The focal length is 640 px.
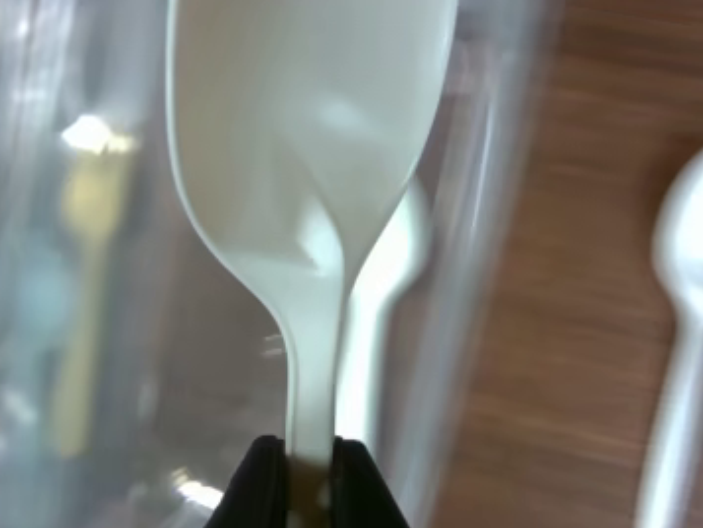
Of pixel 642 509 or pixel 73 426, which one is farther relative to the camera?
pixel 73 426

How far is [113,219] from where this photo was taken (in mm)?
285

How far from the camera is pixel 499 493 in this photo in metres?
0.273

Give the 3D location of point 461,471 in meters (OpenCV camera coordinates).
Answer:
(0.045, 0.086, 0.275)

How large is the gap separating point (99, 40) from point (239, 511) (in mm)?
262

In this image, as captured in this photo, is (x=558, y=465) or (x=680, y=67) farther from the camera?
(x=558, y=465)

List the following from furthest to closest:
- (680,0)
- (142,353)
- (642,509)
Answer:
(142,353), (642,509), (680,0)

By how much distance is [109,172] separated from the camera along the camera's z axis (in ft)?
0.925

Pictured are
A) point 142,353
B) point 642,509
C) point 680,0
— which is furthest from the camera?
point 142,353

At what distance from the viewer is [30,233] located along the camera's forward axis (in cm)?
29.3

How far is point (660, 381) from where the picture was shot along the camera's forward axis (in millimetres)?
257

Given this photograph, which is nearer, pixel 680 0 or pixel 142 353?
pixel 680 0

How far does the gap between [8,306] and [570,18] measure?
28.0 cm

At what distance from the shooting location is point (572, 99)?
0.815 feet

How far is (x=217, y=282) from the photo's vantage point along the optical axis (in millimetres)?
281

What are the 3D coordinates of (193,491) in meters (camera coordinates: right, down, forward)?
(-0.073, 0.105, 0.296)

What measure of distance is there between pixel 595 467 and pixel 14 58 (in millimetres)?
311

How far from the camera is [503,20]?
249 mm

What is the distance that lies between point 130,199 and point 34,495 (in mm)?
158

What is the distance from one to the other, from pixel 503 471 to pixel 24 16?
29.3cm

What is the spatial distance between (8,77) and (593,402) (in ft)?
0.965

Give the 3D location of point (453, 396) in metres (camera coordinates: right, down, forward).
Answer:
(0.042, 0.055, 0.271)

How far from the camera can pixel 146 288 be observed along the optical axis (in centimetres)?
28.7
